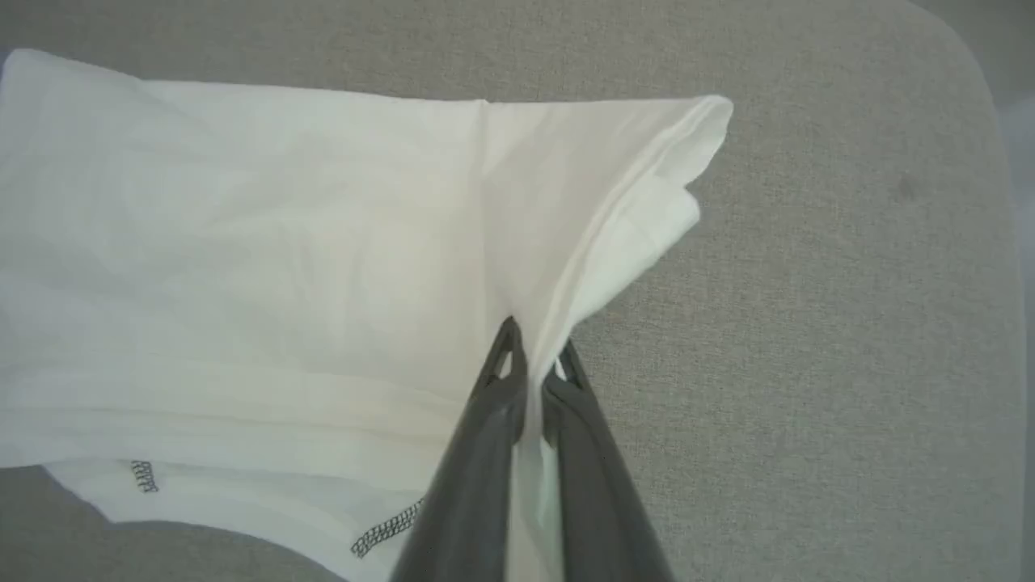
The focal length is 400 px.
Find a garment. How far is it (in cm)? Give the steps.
Location: (278, 245)
Opposite edges: (340, 479), (365, 95)
Size in pixels = sqrt((365 - 340)^2 + (479 - 95)^2) = 385 px
Physical size: about 19.2 cm
Distance from the camera = focal length * physical size / size in pixels = 400 * 19.2 / 385 = 19.9 cm
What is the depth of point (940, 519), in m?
0.192
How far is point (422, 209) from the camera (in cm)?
20.0
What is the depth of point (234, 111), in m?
0.203
